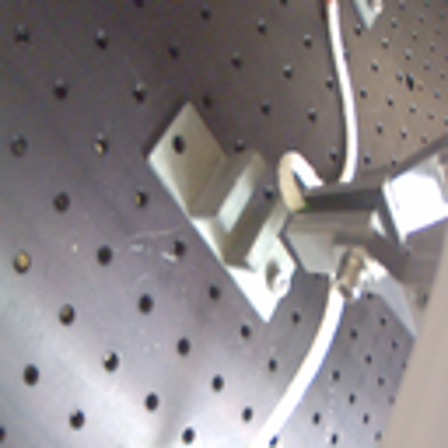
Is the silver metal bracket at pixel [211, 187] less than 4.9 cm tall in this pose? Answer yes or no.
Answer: Yes.
